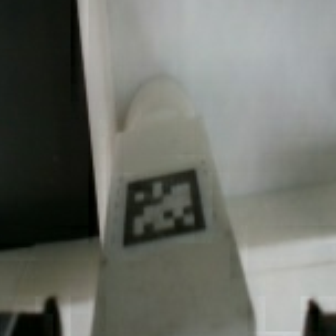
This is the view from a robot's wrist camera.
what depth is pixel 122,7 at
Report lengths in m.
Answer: Its depth is about 0.142 metres.
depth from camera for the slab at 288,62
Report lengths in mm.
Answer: About 150 millimetres.
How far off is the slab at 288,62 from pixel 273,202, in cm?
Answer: They're about 3.5 centimetres apart.
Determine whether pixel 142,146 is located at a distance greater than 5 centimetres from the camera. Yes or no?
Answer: yes
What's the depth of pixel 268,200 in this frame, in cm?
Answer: Depth: 16.0 centimetres.
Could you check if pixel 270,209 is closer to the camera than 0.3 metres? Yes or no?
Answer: yes
